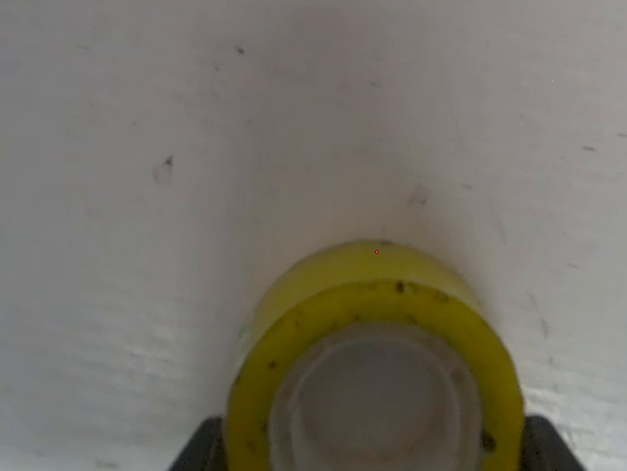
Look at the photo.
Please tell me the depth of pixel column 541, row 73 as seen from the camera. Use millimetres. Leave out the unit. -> 89
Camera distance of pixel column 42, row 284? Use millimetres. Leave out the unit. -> 104
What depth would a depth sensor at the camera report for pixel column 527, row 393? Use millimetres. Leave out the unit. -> 108
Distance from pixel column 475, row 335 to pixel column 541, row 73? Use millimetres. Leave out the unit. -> 42
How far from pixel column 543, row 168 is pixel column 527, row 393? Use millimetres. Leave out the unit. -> 40
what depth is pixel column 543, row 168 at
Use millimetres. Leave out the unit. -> 94
